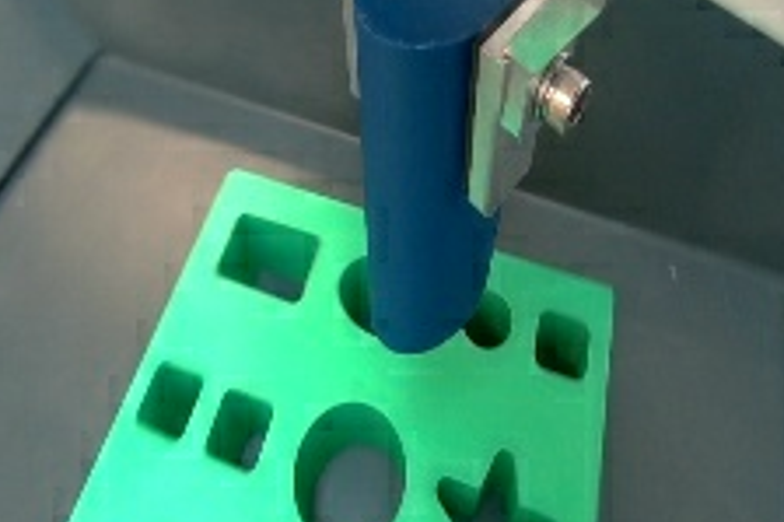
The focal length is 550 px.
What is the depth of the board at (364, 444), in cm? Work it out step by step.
Physical size ≈ 23.5 cm
Edges: (115, 426), (600, 462)
Apparent size = √((600 - 115)² + (462 - 426)²) = 486 px
Distance = focal length · physical size / apparent size = 550 · 23.5 / 486 = 26.6 cm
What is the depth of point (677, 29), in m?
0.29
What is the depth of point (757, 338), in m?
0.34
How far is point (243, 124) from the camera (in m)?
0.42
